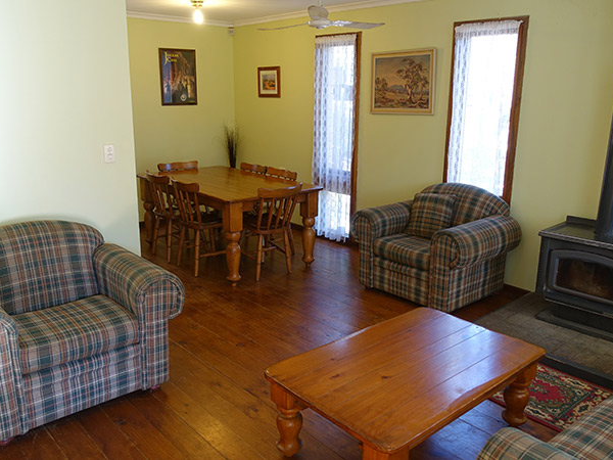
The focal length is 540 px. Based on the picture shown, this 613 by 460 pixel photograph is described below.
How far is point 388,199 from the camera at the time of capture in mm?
5305

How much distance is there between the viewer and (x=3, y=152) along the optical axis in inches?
116

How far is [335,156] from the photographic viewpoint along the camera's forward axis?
5.74 m

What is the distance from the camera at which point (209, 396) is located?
114 inches

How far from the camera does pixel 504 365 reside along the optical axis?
7.72ft

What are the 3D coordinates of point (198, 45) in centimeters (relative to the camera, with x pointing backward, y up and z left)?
(-664, 228, 133)

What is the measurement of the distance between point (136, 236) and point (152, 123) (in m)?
3.26

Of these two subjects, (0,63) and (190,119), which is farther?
(190,119)

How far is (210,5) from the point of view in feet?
17.9

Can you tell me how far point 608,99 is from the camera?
3.70m

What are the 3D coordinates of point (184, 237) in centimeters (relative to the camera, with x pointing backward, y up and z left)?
(-499, -7, 113)

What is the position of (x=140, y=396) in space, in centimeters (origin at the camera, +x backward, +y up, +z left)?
(-288, -89, 89)

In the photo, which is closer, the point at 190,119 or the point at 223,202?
the point at 223,202

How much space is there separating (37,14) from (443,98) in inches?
125

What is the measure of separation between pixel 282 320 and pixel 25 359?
183 centimetres

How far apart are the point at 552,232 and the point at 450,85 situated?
162 cm

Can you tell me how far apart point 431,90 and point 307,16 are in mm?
1932

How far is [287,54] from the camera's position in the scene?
6.15 meters

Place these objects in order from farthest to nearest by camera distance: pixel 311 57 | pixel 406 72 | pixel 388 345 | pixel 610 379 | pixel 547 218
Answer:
pixel 311 57
pixel 406 72
pixel 547 218
pixel 610 379
pixel 388 345

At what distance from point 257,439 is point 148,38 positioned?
514 cm

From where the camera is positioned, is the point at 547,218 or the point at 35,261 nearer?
the point at 35,261

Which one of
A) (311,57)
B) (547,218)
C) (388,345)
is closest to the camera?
(388,345)

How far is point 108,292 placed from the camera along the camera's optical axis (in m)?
2.97
